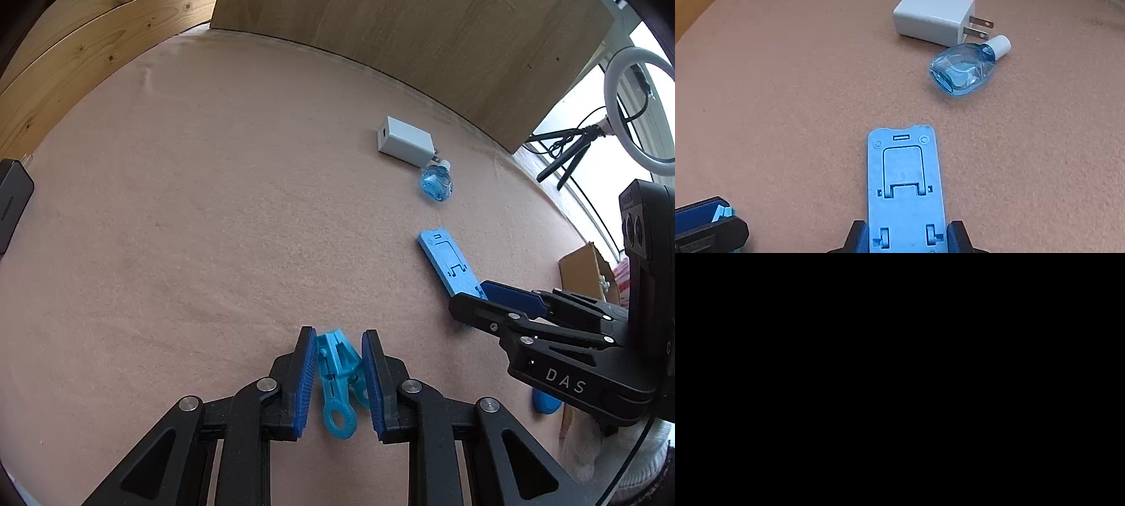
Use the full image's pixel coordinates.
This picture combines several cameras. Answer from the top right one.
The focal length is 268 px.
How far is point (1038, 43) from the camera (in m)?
0.159
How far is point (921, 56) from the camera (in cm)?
16.8
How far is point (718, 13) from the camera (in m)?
0.251
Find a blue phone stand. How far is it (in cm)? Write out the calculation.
Pixel: (906, 202)
Endpoints: (866, 203), (942, 197)
Apparent size = √((942 - 866)² + (203 - 197)²) = 76 px
Physical size ≈ 3.7 cm
Depth = focal length × physical size / apparent size = 268 × 3.7 / 76 = 13.0 cm
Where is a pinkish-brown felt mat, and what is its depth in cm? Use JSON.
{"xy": [776, 119], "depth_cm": 16.8}
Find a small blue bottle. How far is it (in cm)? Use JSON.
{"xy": [964, 69], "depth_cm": 14.6}
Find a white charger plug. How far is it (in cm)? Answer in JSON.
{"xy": [934, 22], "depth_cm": 15.0}
